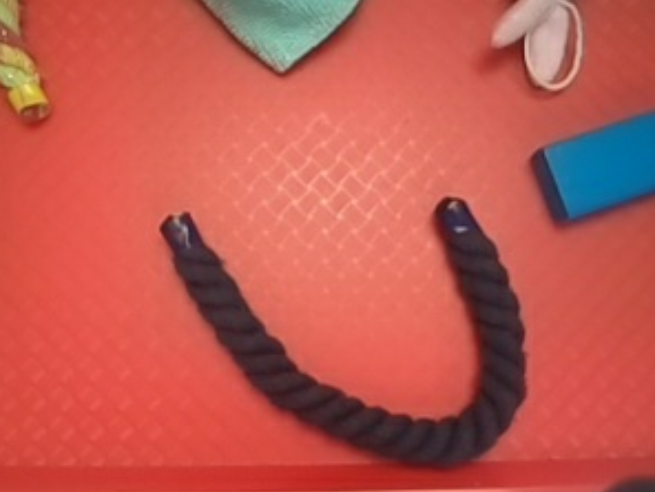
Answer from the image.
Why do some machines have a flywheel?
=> A flywheel stores rotational energy and helps keep the machine turning at a steady speed.
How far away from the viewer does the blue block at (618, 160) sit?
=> 29.0 cm
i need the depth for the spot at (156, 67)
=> 30.1 cm
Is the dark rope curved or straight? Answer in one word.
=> Curved
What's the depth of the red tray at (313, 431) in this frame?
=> 27.8 cm
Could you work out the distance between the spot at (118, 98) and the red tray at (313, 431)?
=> 15.4 cm
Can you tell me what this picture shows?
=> A thick dark rope lies in a curve on a red textured surface, with a blue block, a teal cloth-like item, a white looped object and a yellow-green item around the edges.
